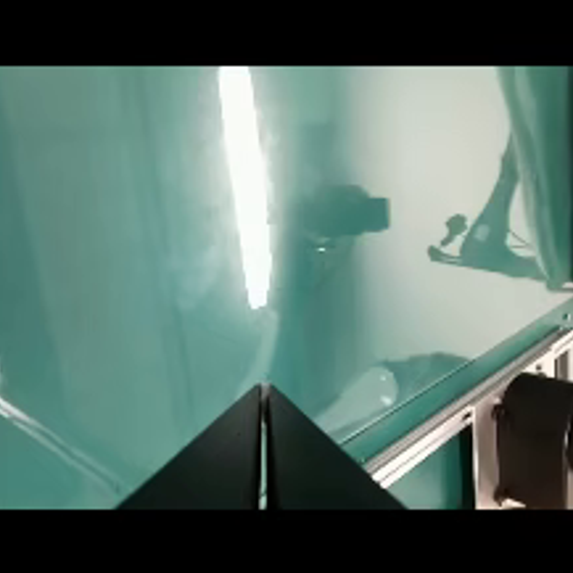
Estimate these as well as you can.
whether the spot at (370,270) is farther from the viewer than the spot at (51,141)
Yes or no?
yes
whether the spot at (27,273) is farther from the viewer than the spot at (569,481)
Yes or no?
no
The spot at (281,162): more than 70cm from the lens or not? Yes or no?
no
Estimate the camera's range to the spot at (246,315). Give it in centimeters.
Approximately 42.4cm.
